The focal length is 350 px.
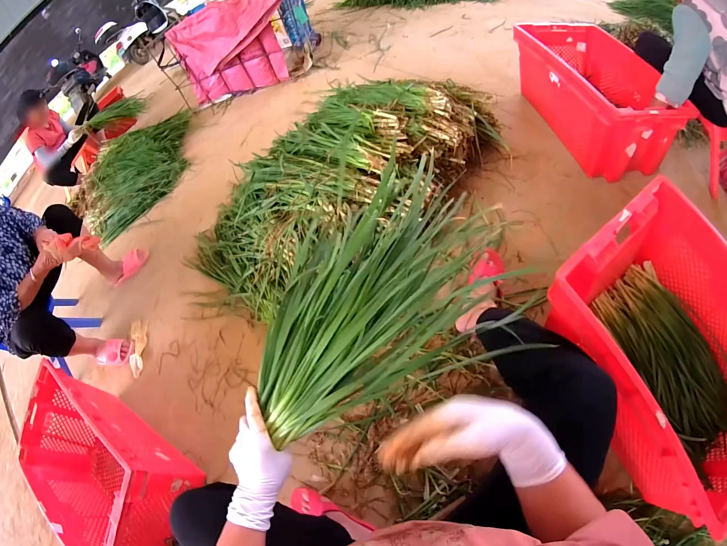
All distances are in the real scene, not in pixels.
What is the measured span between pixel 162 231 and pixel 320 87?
96.8 centimetres

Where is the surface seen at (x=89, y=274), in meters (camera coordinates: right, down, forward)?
(-1.288, -0.008, 1.247)

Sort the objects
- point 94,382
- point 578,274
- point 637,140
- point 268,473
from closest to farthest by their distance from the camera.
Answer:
point 268,473, point 578,274, point 637,140, point 94,382

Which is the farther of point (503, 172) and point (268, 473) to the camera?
point (503, 172)

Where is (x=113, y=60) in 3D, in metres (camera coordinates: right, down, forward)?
(-4.636, -4.100, 4.261)

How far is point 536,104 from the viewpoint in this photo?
1067 mm

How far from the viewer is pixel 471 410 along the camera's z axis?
0.973 ft

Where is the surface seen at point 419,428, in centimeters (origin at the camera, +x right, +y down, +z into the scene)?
(5.4, 14.4, 29.6)

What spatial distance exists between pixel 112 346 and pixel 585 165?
5.612 ft

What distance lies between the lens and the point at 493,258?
33.09 inches

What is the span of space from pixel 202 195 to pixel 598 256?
52.91 inches

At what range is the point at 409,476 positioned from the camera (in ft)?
2.162

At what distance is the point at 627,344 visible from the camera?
1.906ft

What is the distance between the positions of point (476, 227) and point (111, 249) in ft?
4.967

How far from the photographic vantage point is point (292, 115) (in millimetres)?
1397

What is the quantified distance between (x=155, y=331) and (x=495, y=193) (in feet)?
3.928

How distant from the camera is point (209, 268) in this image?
41.92 inches

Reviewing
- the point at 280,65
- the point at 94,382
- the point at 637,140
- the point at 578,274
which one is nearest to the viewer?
the point at 578,274

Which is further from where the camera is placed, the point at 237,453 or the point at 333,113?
the point at 333,113

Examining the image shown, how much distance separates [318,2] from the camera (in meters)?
2.345

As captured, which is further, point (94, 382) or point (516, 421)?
point (94, 382)

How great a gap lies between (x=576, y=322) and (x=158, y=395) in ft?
3.708

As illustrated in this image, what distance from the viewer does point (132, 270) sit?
1.160 meters
